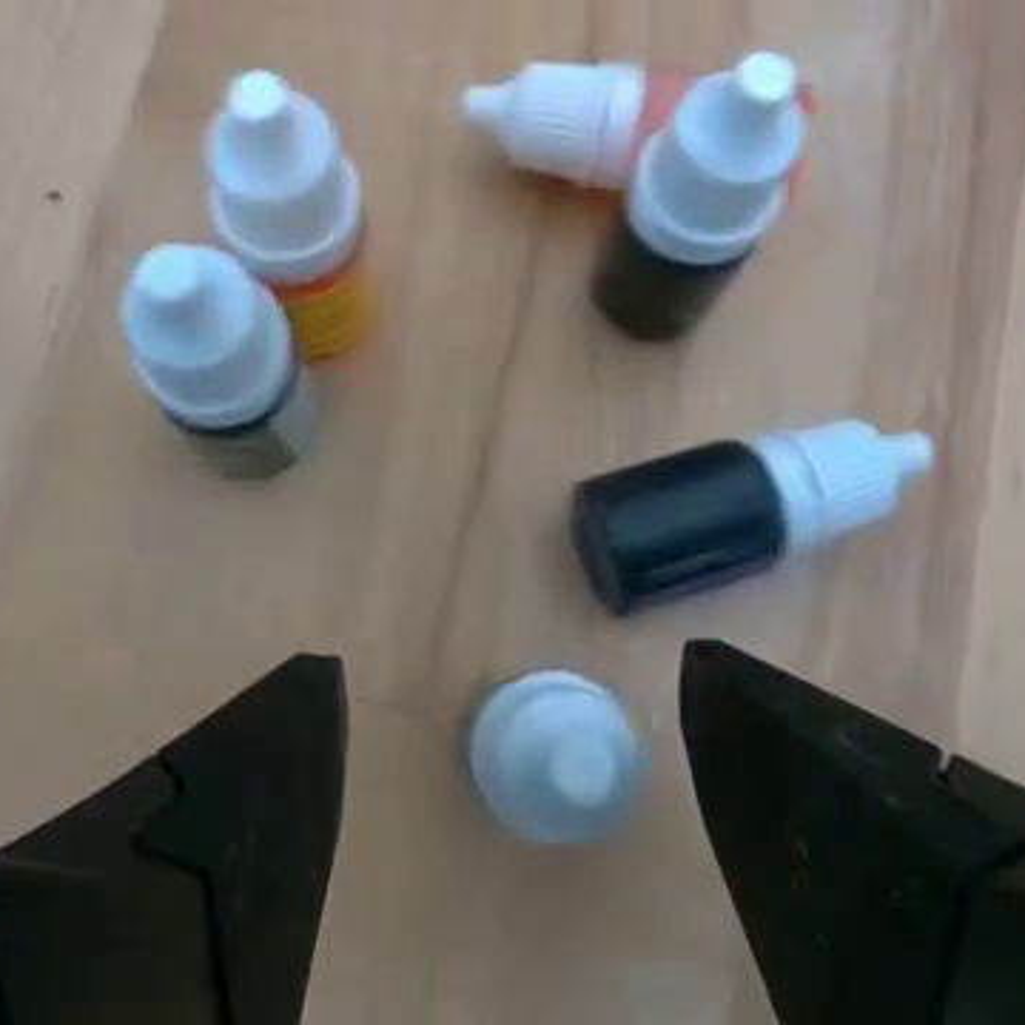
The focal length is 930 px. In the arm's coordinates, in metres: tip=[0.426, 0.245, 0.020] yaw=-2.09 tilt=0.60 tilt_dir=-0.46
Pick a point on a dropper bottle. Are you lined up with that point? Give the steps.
Dropper bottle: at (704, 195)
Going straight down, the gripper lands at: (518, 674)
Gap right in the image ≈ 0.022 m
Gap up in the image ≈ 0.053 m
Image right, in the arm's axes = (cos(yaw), sin(yaw)) = (cos(-2.09), sin(-2.09)) = (-0.496, -0.868)
Image up, in the arm's axes = (-sin(yaw), cos(yaw)) = (0.868, -0.496)
Move = gap right × image right + gap up × image up = 0.022 × (-0.496, -0.868) + 0.053 × (0.868, -0.496) = (0.035, -0.045) m
Goal = tip + move = (0.426, 0.245) + (0.035, -0.045) = (0.461, 0.200) m
Length of the move = √(0.035² + (-0.045)²) = 0.057 m
Lined up (within 0.02 m)? 0.057 ≥ 0.02, so no
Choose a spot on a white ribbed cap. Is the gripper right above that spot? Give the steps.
White ribbed cap: at (844, 468)
Going straight down, the gripper lands at: (518, 674)
Gap right in the image ≈ 0.044 m
Gap up in the image ≈ 0.026 m
Image right, in the arm's axes = (cos(yaw), sin(yaw)) = (cos(-2.09), sin(-2.09)) = (-0.496, -0.868)
Image up, in the arm's axes = (-sin(yaw), cos(yaw)) = (0.868, -0.496)
Move = gap right × image right + gap up × image up = 0.044 × (-0.496, -0.868) + 0.026 × (0.868, -0.496) = (0.001, -0.051) m
Goal = tip + move = (0.426, 0.245) + (0.001, -0.051) = (0.427, 0.194) m
Length of the move = √(0.001² + (-0.051)²) = 0.051 m
Lined up (within 0.02 m)? 0.051 ≥ 0.02, so no
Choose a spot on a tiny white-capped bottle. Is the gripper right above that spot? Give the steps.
Tiny white-capped bottle: at (288, 223)
Going straight down, the gripper lands at: (518, 674)
Gap right in the image ≈ -0.026 m
Gap up in the image ≈ 0.049 m
Image right, in the arm's axes = (cos(yaw), sin(yaw)) = (cos(-2.09), sin(-2.09)) = (-0.496, -0.868)
Image up, in the arm's axes = (-sin(yaw), cos(yaw)) = (0.868, -0.496)
Move = gap right × image right + gap up × image up = -0.026 × (-0.496, -0.868) + 0.049 × (0.868, -0.496) = (0.055, -0.002) m
Goal = tip + move = (0.426, 0.245) + (0.055, -0.002) = (0.481, 0.243) m
Length of the move = √(0.055² + (-0.002)²) = 0.055 m
Lined up (within 0.02 m)? 0.055 ≥ 0.02, so no
